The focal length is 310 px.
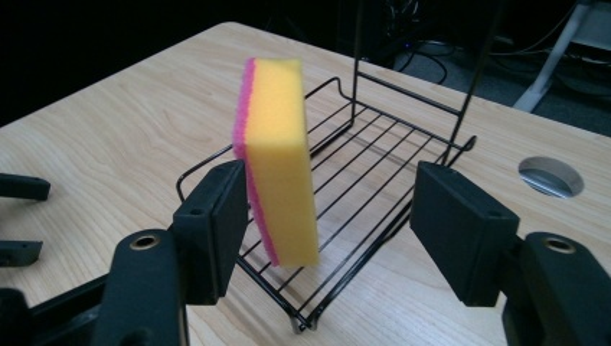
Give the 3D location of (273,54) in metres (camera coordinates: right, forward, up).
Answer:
(-0.049, 0.481, 0.182)

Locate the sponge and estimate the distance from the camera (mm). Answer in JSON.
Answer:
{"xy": [278, 157], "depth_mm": 127}

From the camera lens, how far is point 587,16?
3.785 feet

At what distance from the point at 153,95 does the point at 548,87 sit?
64.41 inches

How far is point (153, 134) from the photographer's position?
14.41 inches

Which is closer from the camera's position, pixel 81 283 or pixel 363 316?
pixel 363 316

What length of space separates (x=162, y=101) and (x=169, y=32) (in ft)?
1.53

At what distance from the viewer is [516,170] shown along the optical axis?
28.6cm

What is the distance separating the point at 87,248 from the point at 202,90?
0.797ft

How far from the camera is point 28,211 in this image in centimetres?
30.2

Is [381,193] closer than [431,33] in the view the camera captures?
Yes

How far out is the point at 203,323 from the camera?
0.22 meters

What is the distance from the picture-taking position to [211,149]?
341 millimetres

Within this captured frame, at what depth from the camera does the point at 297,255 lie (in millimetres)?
188

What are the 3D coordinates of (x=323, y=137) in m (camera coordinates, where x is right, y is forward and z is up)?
(0.020, 0.340, 0.038)

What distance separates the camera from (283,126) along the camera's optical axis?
0.13 meters

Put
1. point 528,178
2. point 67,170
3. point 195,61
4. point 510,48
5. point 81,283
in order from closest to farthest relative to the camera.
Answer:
1. point 81,283
2. point 528,178
3. point 67,170
4. point 195,61
5. point 510,48

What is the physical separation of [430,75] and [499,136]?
4.600ft
